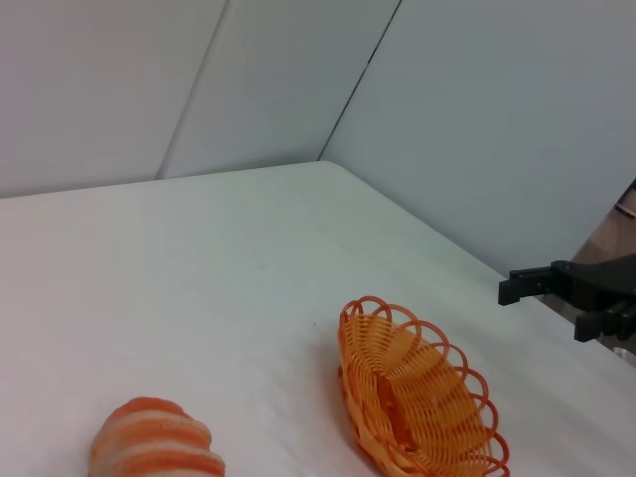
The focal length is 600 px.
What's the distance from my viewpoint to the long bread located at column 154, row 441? About 27.9 centimetres.
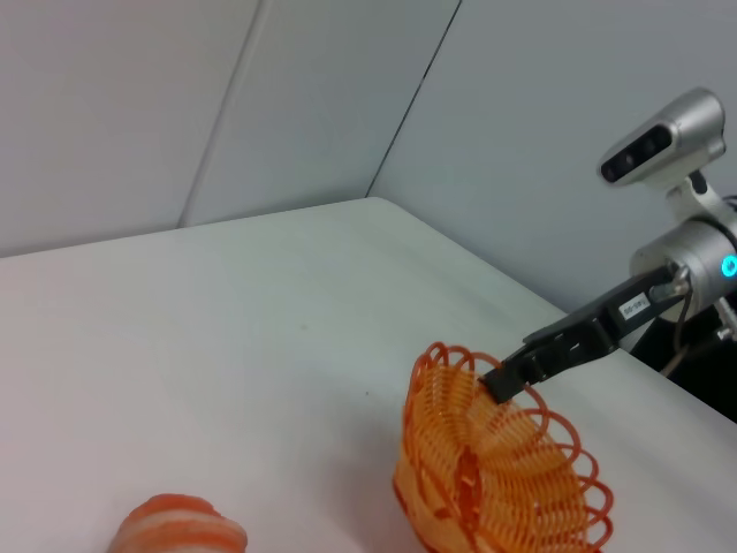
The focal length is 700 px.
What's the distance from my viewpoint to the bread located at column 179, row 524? About 28.1 centimetres.
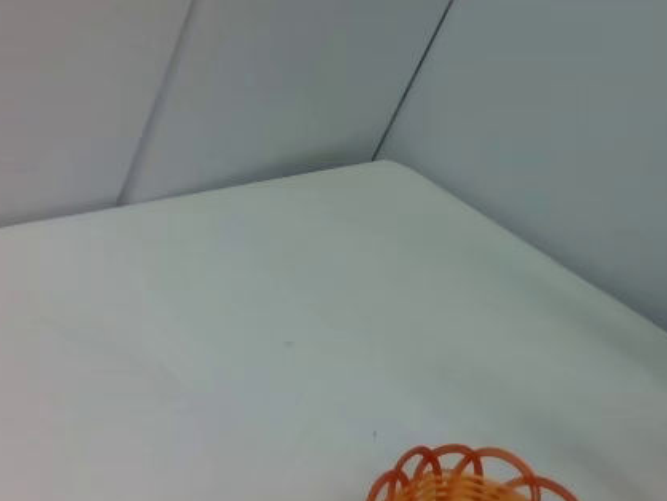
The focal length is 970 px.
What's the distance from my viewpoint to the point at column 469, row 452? About 46.2 centimetres.
